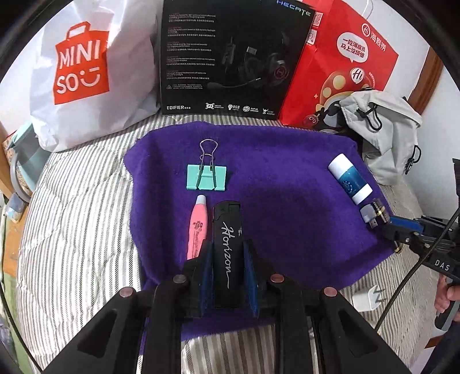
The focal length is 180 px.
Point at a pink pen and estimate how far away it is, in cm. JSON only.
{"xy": [198, 221], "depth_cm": 16.0}
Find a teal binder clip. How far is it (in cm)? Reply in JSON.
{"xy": [201, 177], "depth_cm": 18.6}
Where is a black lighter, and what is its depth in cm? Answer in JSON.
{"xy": [227, 231], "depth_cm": 12.3}
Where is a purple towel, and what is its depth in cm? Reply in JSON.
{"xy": [302, 222], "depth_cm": 19.0}
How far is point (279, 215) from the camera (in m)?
0.190
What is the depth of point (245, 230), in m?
0.175
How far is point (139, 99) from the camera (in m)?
0.208
